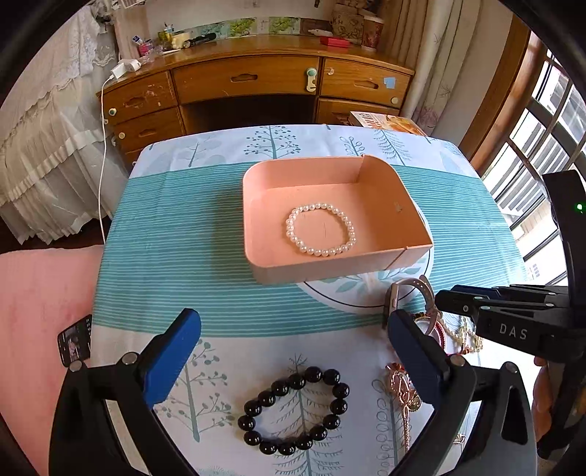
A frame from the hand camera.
From the camera, the wooden desk at (256, 84) is more distant than the teal striped cloth at (182, 238) by 36.4 cm.
Measured from the camera, the book at (385, 121) is 57.4 cm away.
In the real scene, the smartwatch at (394, 298) and the point at (447, 146) are separated by 41.7 cm, point to point.
In the real scene, the wooden desk at (256, 84) and the pink box at (370, 171) are separated by 60.2 cm, point to point.
The smartwatch at (394, 298) lies at roughly 19.5 cm from the camera.
